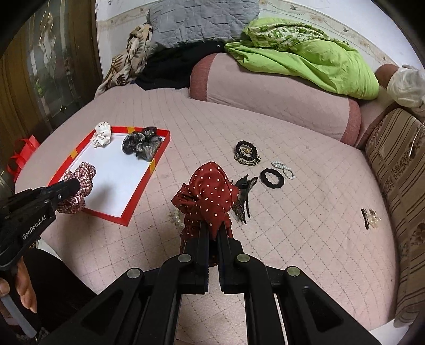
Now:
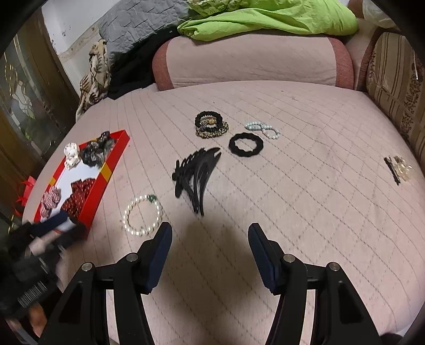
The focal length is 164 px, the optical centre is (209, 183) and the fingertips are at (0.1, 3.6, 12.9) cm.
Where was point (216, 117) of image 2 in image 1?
[251, 149]
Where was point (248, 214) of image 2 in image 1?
[271, 228]
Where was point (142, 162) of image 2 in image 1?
[187, 168]
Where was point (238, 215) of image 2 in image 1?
[265, 228]
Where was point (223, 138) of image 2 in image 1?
[256, 168]
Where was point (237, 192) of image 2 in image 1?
[265, 212]
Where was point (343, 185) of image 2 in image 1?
[329, 222]
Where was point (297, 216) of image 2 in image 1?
[299, 235]
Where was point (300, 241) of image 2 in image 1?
[300, 251]
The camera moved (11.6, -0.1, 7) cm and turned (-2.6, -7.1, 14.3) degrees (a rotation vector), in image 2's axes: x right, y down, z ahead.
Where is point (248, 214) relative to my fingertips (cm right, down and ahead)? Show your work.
Same point in image 1: (271, 228)
Lens distortion: too large to triangulate
Estimated depth: about 19.4 cm
Right of the camera: about 4.7 cm
Down from the camera: about 3.8 cm
Offset = (right, down, depth) - fingertips = (4.7, 3.8, 19.4) - (0.1, 3.6, 12.9) = (4.6, 0.2, 6.5) cm
Is that point where the fingertips would close? no
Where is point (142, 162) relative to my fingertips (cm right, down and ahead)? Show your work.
Same point in image 1: (187, 168)
Lens distortion: too large to triangulate
Estimated depth: about 29.4 cm
Right of the camera: about -13.0 cm
Down from the camera: about -4.0 cm
Offset = (right, down, depth) - fingertips = (-13.0, -4.0, 29.4) - (0.1, 3.6, 12.9) = (-13.1, -7.6, 16.5) cm
Is that point where the fingertips would close? no
